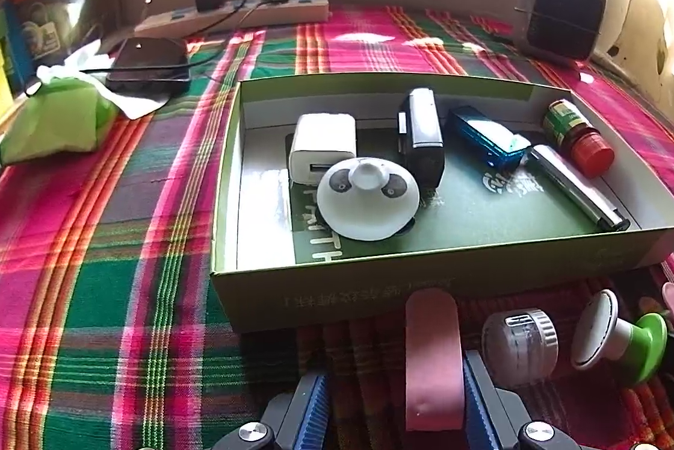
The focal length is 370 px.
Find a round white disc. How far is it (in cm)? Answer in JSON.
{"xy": [366, 199], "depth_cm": 15.7}
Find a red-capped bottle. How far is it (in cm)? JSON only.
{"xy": [579, 136], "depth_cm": 21.6}
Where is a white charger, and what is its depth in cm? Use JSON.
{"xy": [324, 143], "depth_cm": 17.3}
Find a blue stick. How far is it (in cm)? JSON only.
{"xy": [487, 136], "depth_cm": 20.8}
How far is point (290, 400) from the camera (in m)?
0.09
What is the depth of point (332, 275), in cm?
11.3
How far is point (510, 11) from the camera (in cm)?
52.1
